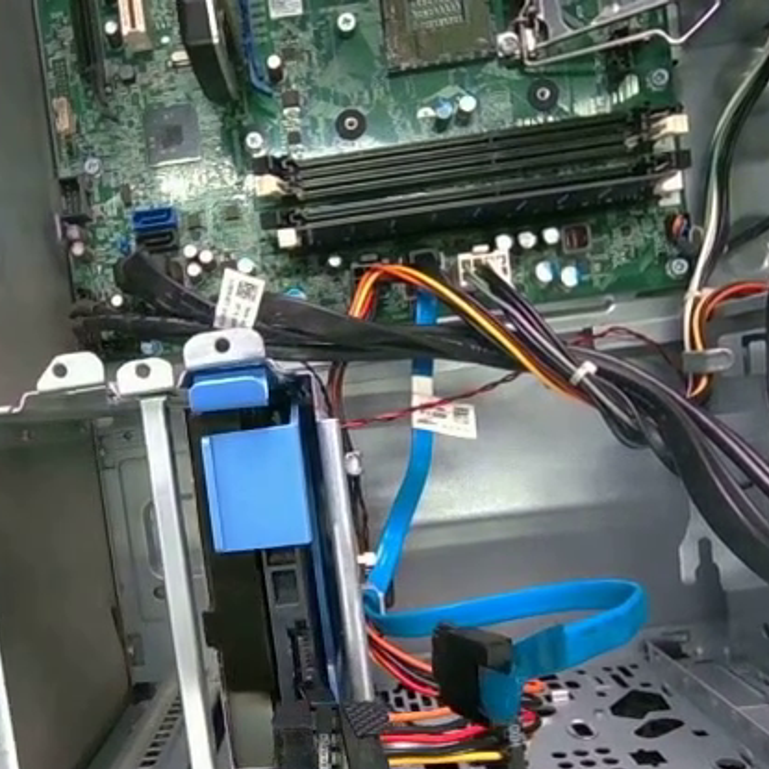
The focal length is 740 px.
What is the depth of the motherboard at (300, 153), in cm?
28.3
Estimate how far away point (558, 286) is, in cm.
28.7
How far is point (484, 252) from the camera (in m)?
0.270
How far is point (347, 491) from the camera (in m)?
0.171
